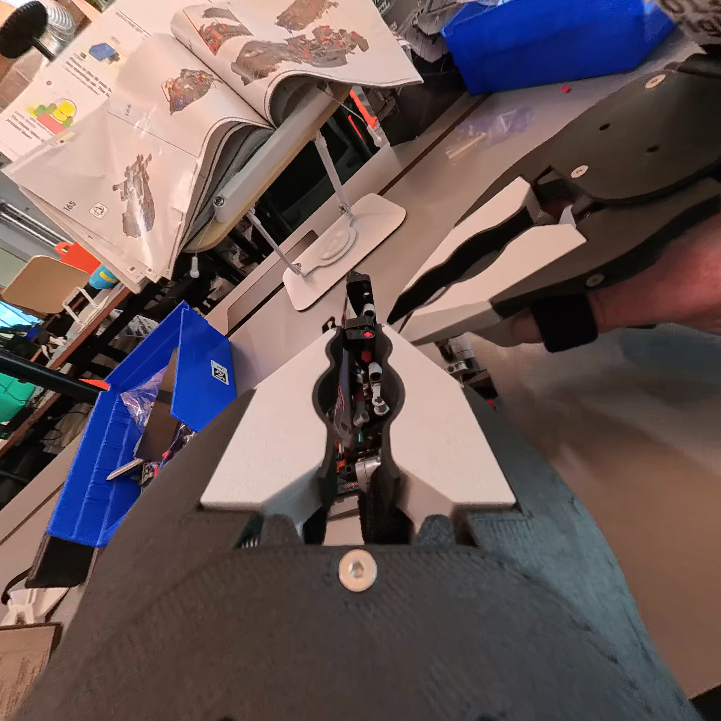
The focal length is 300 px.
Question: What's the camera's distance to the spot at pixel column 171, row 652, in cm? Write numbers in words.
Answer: four centimetres

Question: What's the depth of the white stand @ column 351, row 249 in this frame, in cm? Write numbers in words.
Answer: forty-eight centimetres

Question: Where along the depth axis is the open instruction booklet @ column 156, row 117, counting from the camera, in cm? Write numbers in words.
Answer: thirty-three centimetres

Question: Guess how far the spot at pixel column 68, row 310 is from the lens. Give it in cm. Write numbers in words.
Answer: one hundred seventy centimetres

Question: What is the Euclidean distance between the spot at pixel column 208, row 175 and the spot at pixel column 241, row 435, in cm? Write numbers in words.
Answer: thirty-five centimetres

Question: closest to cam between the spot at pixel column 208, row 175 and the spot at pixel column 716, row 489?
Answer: the spot at pixel column 716, row 489

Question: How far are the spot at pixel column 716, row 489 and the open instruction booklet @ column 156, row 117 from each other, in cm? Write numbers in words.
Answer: fifty-five centimetres

